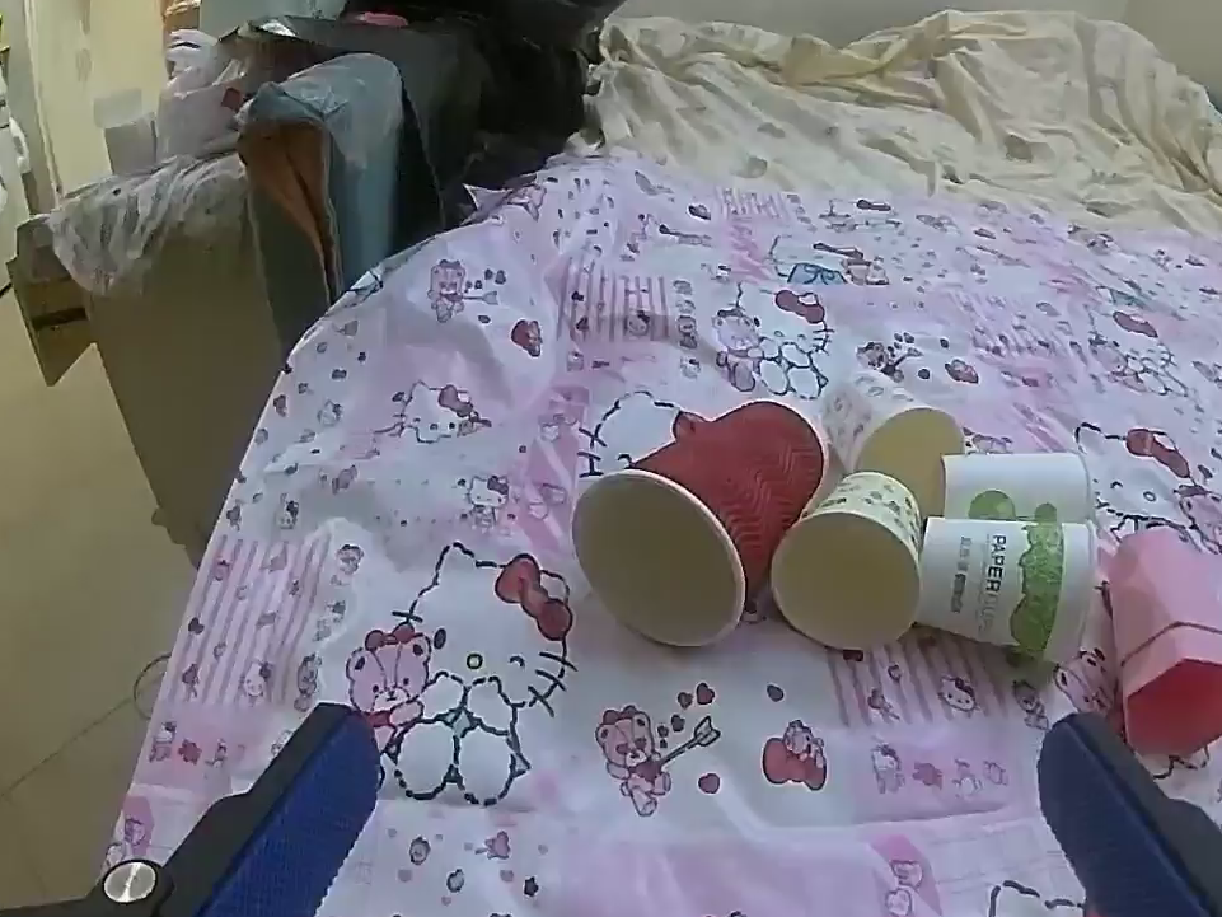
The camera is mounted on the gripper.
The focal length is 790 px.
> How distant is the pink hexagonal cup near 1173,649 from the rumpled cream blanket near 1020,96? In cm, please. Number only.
132.7
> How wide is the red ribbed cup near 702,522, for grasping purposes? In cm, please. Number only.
7.6
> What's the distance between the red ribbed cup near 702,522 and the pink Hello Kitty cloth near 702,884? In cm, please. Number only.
14.1
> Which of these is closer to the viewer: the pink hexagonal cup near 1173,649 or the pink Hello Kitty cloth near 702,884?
pink Hello Kitty cloth
